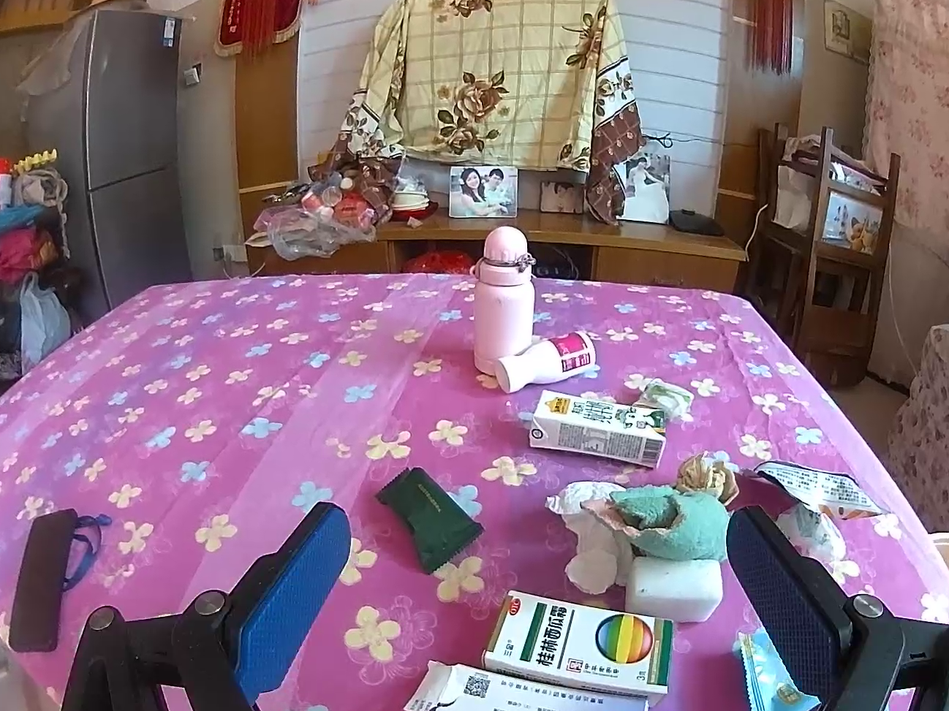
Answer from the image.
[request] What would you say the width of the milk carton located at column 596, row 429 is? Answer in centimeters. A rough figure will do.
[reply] 5 cm
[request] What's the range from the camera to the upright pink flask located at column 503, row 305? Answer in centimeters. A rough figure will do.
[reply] The upright pink flask located at column 503, row 305 sits about 48 cm away.
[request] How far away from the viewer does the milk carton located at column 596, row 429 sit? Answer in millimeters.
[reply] I'd say 386 mm.
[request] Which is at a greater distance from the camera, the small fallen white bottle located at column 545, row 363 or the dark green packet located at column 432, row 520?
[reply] The small fallen white bottle is the more distant one.
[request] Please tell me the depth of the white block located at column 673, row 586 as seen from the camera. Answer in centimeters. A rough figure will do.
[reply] Roughly 24 cm.
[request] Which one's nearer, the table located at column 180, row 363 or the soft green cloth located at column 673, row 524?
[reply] the soft green cloth
